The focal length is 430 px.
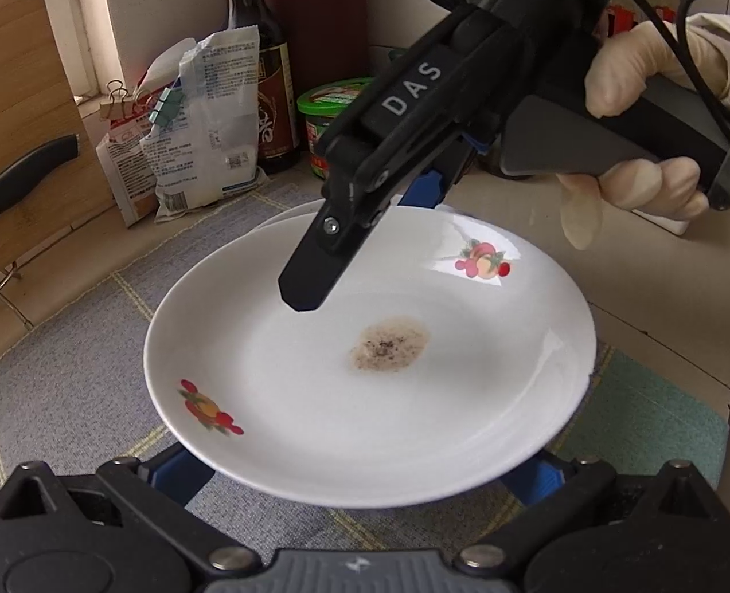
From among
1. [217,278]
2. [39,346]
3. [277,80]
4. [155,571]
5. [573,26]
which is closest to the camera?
[155,571]

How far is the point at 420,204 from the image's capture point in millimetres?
232

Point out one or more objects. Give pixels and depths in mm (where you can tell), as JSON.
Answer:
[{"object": "white plate", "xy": [305, 405]}, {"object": "brown speckled stain", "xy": [387, 344], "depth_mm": 185}]

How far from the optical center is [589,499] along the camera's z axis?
0.071 metres

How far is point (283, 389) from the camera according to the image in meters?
0.167

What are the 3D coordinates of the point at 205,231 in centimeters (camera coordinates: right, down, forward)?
(-13.2, -5.6, 33.7)

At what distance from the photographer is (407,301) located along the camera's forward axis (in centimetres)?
20.4

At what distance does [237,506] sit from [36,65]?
1.179ft

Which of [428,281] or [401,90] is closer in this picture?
[401,90]

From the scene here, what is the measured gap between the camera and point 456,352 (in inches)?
7.08

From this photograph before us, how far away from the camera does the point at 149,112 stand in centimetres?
34.6

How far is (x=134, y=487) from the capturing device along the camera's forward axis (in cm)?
7.4

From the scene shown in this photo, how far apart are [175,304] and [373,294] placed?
0.093 m

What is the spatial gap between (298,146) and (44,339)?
30.1 centimetres

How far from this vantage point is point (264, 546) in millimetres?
159

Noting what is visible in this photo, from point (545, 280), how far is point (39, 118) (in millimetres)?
367

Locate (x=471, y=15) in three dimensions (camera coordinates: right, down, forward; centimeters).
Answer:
(3.1, -8.4, 10.4)

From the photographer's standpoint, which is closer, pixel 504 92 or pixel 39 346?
pixel 504 92
